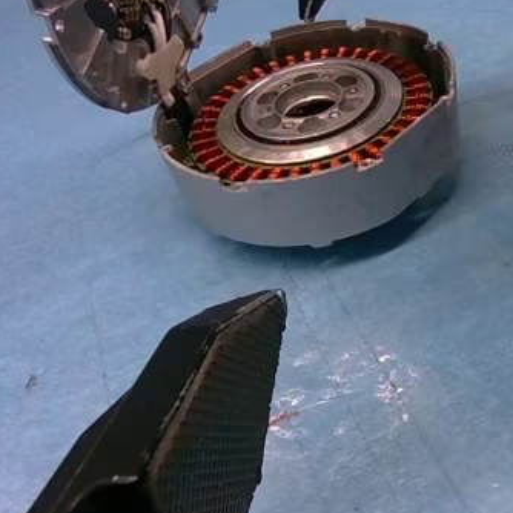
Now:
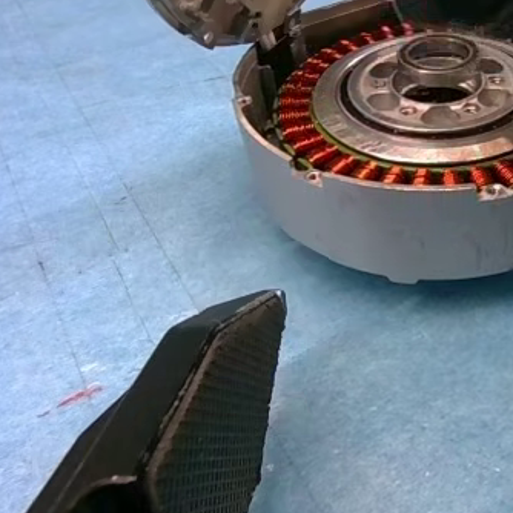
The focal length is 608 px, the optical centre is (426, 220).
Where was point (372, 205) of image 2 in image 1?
[286, 194]
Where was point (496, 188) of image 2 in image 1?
[368, 161]
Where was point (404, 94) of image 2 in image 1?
[286, 114]
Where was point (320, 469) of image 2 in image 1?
[298, 388]
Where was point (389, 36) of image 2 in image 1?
[261, 74]
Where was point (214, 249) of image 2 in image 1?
[166, 272]
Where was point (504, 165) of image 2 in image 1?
[371, 145]
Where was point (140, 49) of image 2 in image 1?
[39, 137]
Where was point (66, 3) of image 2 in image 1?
out of view
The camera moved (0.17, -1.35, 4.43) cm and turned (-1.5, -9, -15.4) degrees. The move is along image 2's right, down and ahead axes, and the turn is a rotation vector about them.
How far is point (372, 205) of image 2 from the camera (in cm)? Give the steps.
In image 1: (286, 194)
Lens distortion: small
Without the rotation = (286, 194) rotated by (1.5, 9, 15.4) degrees = (396, 156)
Disparity in y = 156 − 205 = -49 px
Pixels from centre = 156 − 220 = -64 px
Depth = (focal length × move down − pixels from centre × move ahead) / disparity = (608 × (-1.35) − (-64) × 4.43) / (-49) = (-820.8 − (-283.52)) / (-49) = -537.28 / (-49) = 11.0 cm
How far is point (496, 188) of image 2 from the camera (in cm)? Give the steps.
In image 1: (368, 161)
Lens distortion: small
Without the rotation = (368, 161) rotated by (1.5, 9, 15.4) degrees = (483, 145)
Disparity in y = 145 − 188 = -43 px
Pixels from centre = 145 − 220 = -75 px
Depth = (focal length × move down − pixels from centre × move ahead) / disparity = (608 × (-1.35) − (-75) × 4.43) / (-43) = (-820.8 − (-332.25)) / (-43) = -488.55 / (-43) = 11.4 cm
